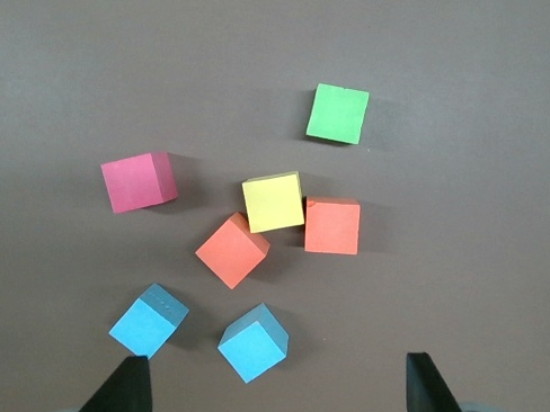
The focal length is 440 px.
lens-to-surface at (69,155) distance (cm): 57.2
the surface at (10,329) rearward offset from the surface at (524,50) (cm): 10.7
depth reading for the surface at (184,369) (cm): 60.5
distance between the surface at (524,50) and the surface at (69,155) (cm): 58.3
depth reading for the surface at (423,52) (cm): 51.7
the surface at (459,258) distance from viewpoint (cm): 55.0
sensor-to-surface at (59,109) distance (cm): 56.4
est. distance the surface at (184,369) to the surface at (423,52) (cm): 51.9
